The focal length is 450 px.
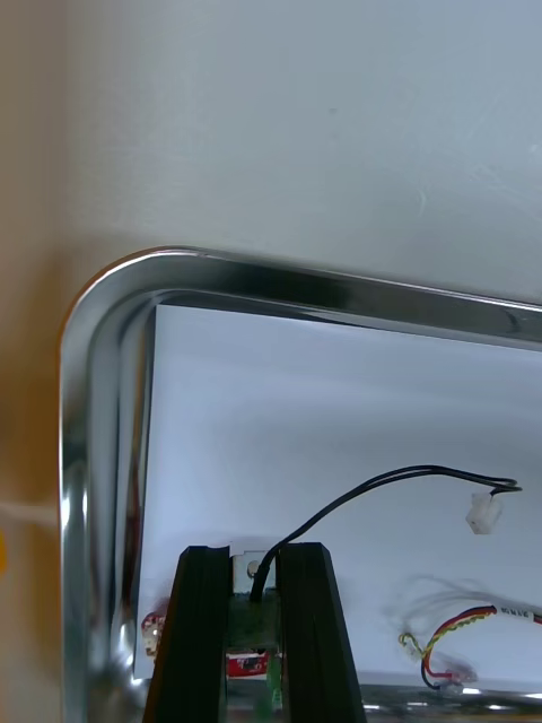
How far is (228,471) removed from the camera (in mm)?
188

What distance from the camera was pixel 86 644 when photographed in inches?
7.42

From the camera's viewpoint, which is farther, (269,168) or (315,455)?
(315,455)

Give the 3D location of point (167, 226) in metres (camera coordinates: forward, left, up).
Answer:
(0.152, 0.032, 0.042)

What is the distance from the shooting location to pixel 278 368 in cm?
17.1

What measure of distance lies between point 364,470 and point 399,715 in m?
0.164

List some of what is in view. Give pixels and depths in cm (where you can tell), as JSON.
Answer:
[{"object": "black cable", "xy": [374, 486]}, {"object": "metal tray", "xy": [226, 269], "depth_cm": 12.7}]

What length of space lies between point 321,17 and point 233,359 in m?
0.113

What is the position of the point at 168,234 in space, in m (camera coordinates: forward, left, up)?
(0.153, 0.031, 0.040)

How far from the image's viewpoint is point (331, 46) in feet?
0.440

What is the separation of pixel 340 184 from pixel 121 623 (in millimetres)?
217

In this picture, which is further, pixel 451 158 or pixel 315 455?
pixel 315 455

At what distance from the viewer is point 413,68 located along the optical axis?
0.137 m

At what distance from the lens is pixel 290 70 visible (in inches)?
5.36

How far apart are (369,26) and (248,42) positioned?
0.121 ft

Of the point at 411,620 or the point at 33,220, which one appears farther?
the point at 411,620

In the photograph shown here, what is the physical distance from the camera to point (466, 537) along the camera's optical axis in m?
0.209

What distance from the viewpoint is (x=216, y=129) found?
141mm
